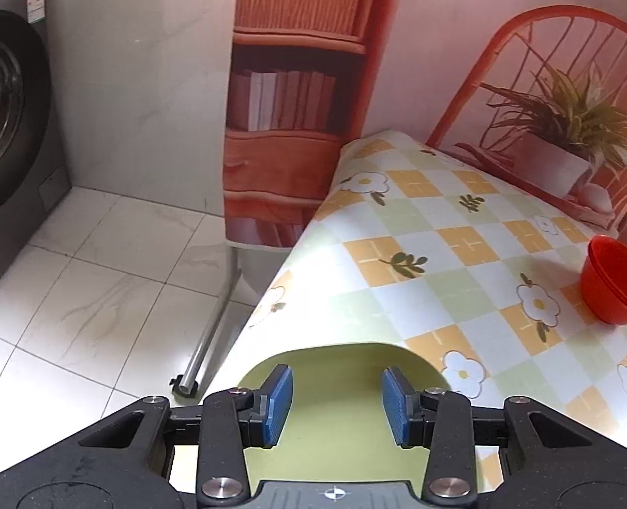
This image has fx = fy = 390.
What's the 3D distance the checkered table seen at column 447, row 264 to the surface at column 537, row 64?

13.9in.

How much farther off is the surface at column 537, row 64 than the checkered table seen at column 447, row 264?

2.9in.

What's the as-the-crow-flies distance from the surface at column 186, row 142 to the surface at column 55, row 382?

27.1in.

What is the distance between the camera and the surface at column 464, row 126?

22.0in.

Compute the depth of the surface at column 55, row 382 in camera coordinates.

27.1in.

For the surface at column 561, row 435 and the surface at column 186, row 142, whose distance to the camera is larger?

The surface at column 186, row 142.

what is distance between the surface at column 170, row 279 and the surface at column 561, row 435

38.2in.

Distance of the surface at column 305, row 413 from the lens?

9.2in.

